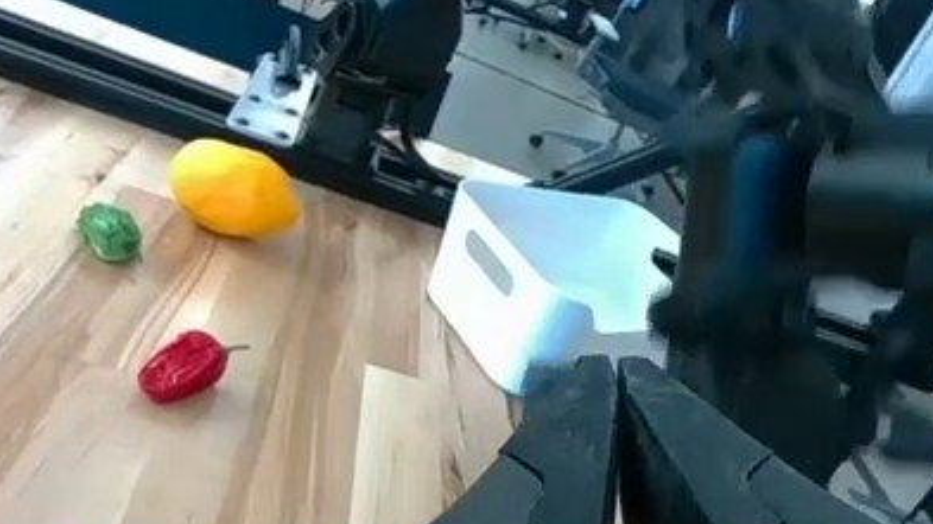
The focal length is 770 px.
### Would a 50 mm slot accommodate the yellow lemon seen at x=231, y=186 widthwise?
No.

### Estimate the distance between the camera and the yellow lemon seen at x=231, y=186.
460 mm.

